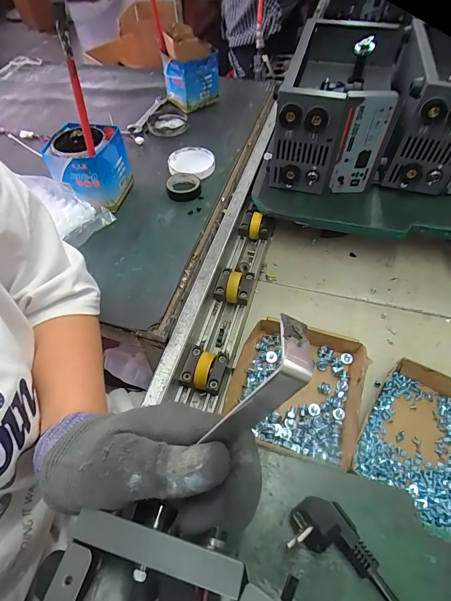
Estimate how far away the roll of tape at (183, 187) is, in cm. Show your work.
Endpoints: (166, 187), (201, 187)
Actual size ≈ 6.1 cm
Size in the image = 201 - 166 = 35 px
Focal length ≈ 340 px
Depth = focal length * actual size / size in the image = 340 * 6.1 / 35 = 59.3 cm
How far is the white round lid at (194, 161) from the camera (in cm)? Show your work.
Endpoints: (167, 163), (215, 163)
Actual size ≈ 9.0 cm
Size in the image = 215 - 167 = 48 px
Depth = focal length * actual size / size in the image = 340 * 9.0 / 48 = 63.8 cm
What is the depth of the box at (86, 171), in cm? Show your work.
Endpoints: (46, 167), (130, 167)
Actual size ≈ 13.8 cm
Size in the image = 130 - 46 = 84 px
Depth = focal length * actual size / size in the image = 340 * 13.8 / 84 = 55.9 cm
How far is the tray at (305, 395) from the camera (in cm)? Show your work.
Endpoints: (225, 393), (360, 428)
Actual size ≈ 18.5 cm
Size in the image = sqrt((360 - 225)^2 + (428 - 393)^2) = 139 px
Depth = focal length * actual size / size in the image = 340 * 18.5 / 139 = 45.3 cm
